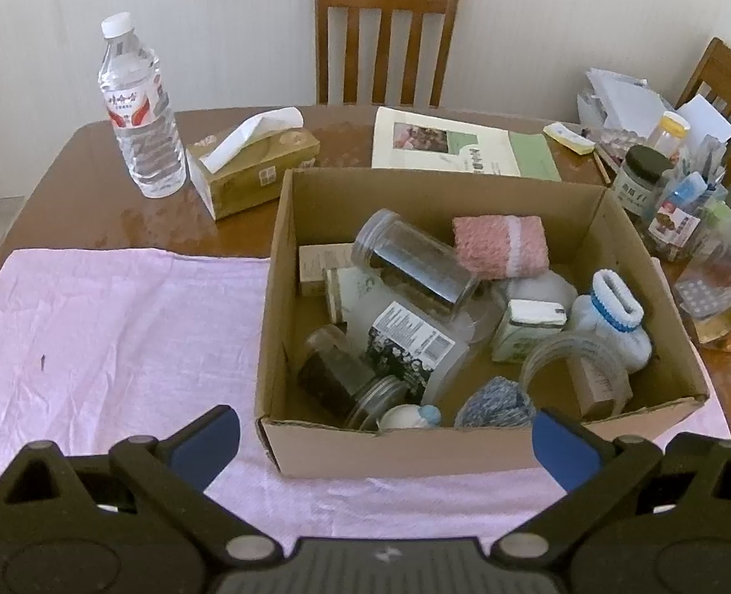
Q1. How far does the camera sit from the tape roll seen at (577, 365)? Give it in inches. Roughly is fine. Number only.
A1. 14

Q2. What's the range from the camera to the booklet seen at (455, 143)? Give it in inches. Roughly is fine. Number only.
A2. 22

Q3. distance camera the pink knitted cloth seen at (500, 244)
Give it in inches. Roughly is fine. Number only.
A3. 14

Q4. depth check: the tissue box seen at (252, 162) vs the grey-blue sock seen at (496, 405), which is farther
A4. tissue box

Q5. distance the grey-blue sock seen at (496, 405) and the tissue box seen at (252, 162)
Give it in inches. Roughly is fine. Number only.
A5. 13

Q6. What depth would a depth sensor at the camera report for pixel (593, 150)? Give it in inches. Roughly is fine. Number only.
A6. 24

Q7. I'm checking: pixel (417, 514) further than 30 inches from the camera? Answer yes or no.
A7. no

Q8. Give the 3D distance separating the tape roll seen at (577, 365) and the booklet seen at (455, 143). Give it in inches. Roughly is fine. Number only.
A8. 13

